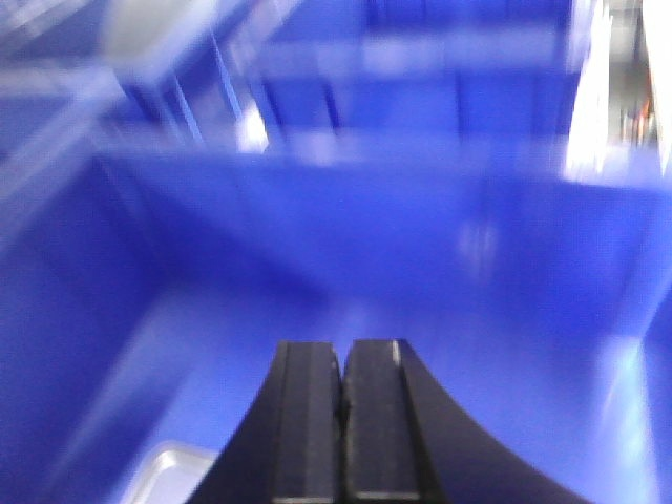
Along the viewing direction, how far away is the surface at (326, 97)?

56.1 cm

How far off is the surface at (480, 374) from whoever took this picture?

41.8 cm

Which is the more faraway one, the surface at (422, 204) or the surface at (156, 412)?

the surface at (156, 412)

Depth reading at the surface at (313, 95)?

56.6 cm

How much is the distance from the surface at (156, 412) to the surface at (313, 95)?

35.0 cm

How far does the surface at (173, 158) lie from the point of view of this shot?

43.0 cm

